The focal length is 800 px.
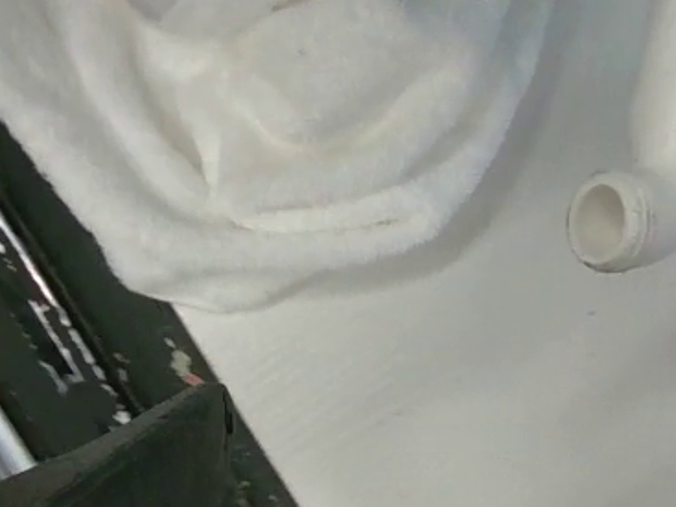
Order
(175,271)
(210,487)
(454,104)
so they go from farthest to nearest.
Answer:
(175,271) → (454,104) → (210,487)

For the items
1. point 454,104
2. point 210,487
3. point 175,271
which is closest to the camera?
point 210,487

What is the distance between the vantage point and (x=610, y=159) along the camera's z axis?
391 millimetres

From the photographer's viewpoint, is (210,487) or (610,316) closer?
(210,487)

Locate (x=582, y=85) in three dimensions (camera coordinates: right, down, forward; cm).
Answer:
(12.4, -8.5, 39.5)

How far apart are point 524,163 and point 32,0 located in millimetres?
240

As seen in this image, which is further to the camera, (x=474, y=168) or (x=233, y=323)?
(x=233, y=323)

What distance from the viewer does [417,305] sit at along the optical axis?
0.39 meters

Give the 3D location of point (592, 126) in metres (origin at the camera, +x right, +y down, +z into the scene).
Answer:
(0.129, -0.064, 0.393)

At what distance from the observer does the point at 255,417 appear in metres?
0.39

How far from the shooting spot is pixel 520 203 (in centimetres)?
39.1

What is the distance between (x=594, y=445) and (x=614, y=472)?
0.02m

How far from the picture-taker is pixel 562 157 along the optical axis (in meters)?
0.39

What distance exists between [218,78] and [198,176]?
44 millimetres

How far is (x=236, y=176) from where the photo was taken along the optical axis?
1.160ft

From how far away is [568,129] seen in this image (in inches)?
15.48

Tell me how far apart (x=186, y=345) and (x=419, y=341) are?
0.11m

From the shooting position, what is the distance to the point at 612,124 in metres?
0.39

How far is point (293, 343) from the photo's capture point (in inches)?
15.36

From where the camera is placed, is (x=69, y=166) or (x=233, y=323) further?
(x=233, y=323)

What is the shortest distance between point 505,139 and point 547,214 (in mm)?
43

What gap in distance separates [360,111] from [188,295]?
0.12m

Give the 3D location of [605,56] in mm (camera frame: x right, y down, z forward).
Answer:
(136, -100, 396)
